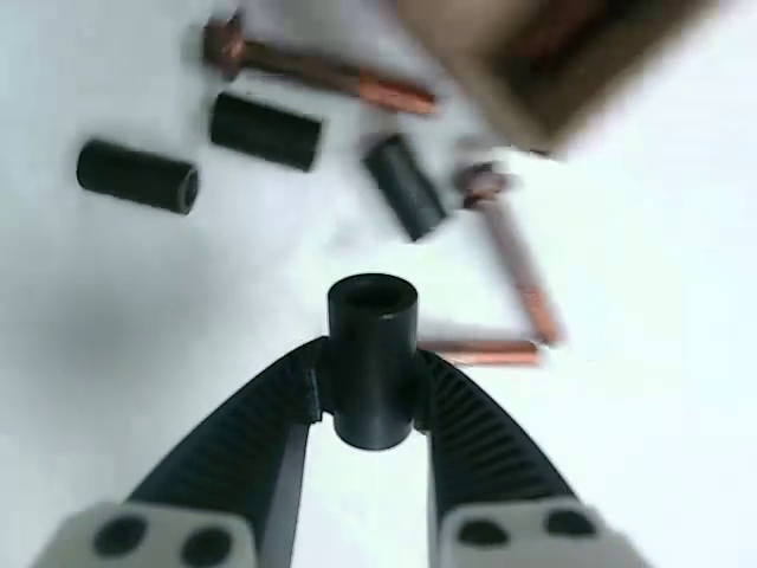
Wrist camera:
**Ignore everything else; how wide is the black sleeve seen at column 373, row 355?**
0.024 metres.

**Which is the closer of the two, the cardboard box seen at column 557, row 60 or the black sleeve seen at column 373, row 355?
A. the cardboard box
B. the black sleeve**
B

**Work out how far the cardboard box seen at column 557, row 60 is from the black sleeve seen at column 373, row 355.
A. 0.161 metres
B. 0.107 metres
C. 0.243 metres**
B

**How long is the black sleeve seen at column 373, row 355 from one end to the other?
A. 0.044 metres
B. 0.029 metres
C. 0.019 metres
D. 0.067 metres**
A

